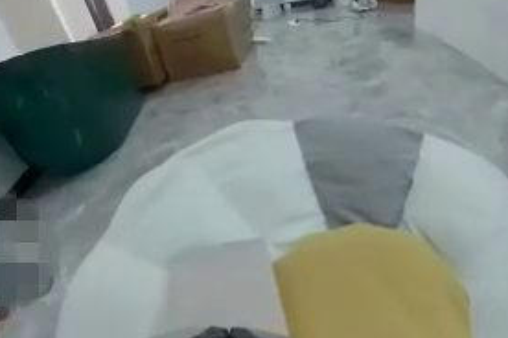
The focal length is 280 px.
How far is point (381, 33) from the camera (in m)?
1.859
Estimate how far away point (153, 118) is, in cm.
163.2
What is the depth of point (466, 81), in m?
1.091
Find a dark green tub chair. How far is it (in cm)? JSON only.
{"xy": [56, 111], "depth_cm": 111.0}
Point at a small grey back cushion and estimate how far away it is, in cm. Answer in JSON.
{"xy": [359, 177], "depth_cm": 50.1}
